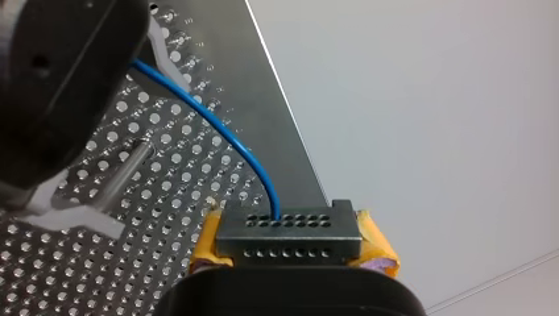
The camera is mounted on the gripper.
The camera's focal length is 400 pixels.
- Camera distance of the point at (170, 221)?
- 0.381 meters.
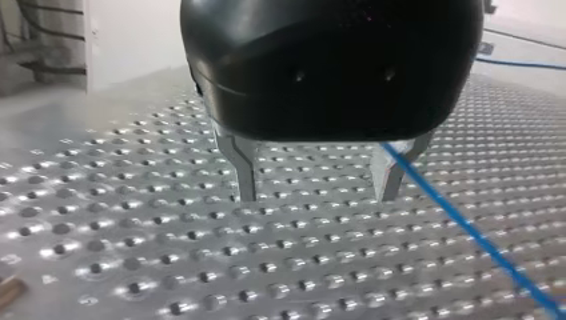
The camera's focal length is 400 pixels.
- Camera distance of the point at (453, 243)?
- 0.238 meters.
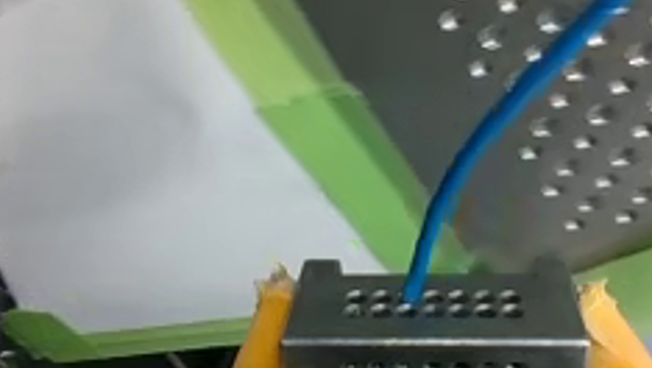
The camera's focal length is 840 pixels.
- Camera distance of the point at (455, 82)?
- 0.276 meters.
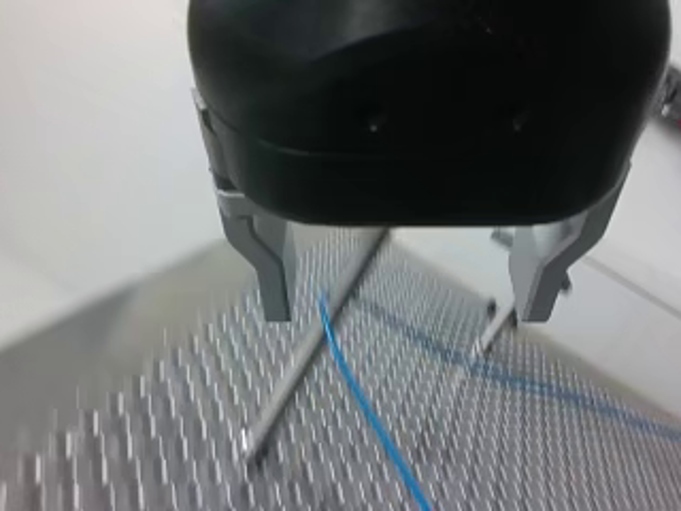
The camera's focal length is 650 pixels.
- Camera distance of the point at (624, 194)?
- 1.358 meters.
